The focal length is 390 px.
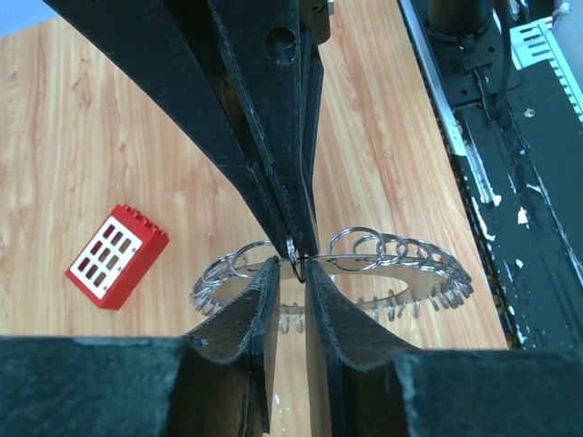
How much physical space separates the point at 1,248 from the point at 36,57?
0.962ft

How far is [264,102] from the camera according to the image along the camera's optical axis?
0.106 metres

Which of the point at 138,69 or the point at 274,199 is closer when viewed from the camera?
the point at 138,69

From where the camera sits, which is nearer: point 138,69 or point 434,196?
point 138,69

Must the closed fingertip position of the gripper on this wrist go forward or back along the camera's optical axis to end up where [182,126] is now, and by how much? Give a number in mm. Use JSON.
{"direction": "back", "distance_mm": 39}

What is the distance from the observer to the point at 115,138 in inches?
19.89

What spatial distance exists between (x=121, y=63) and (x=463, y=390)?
0.314ft

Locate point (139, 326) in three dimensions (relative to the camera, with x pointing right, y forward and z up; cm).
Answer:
(-16.3, 42.4, -11.6)

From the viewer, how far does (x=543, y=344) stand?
32.7cm

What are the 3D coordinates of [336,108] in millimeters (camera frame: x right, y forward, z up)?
(50, 437, 122)

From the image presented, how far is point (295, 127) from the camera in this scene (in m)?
0.113

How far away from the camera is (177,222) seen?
0.448 m

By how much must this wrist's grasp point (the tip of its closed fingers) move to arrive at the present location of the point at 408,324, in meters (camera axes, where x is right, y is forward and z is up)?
(0.107, 0.208, -0.078)

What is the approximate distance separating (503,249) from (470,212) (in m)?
0.045

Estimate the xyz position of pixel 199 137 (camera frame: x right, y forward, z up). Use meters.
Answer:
(-0.026, 0.112, 0.023)

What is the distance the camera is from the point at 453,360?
0.110 ft

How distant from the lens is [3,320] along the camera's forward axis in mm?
470

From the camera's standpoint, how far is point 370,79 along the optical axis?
17.25 inches

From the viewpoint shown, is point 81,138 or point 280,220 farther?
point 81,138

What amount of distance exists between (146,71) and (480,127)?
0.378 metres

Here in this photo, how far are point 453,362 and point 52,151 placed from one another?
0.605 meters

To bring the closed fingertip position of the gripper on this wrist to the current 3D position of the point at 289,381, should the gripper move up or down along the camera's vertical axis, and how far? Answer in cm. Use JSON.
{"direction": "down", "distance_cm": 13.5}

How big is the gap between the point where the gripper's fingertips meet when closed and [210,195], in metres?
0.314

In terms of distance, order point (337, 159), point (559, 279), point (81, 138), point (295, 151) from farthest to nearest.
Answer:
point (81, 138) > point (337, 159) > point (559, 279) > point (295, 151)

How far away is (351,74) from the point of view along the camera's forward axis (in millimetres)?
446

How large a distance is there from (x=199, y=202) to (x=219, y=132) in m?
0.347

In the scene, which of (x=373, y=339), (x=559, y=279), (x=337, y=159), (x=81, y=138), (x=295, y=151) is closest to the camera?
(x=373, y=339)
